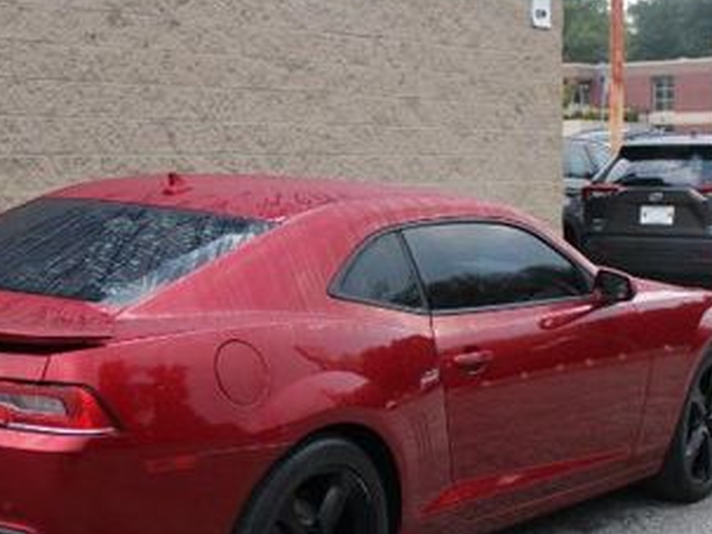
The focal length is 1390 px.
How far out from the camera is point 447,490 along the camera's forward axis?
14.9 feet

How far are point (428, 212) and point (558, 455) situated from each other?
1.03m

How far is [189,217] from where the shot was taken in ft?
14.6

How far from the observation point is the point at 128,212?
455cm

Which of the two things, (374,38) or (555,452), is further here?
(374,38)

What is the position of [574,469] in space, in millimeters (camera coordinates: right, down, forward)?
(821, 761, 5252)

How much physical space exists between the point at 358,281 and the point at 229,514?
1.01 m

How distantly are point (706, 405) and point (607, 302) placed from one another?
3.68 ft

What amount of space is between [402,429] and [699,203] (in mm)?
8057

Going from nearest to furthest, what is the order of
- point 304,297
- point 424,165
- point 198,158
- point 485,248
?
point 304,297
point 485,248
point 198,158
point 424,165

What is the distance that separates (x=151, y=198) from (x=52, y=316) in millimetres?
1081

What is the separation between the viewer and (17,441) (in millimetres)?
3382

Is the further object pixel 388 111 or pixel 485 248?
pixel 388 111

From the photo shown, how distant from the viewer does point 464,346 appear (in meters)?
4.62

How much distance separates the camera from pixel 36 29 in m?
8.53

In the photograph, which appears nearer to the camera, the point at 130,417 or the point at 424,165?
the point at 130,417

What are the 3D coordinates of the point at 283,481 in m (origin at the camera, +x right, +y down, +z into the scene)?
(-0.20, 0.59, 3.83)

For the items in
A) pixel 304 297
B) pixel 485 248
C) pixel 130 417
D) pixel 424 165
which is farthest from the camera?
pixel 424 165

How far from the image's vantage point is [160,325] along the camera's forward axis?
368cm

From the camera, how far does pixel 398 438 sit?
4265mm

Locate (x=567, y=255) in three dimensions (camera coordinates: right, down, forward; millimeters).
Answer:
(812, -43, 5420)

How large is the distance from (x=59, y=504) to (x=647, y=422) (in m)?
3.01

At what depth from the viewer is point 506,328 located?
4870mm
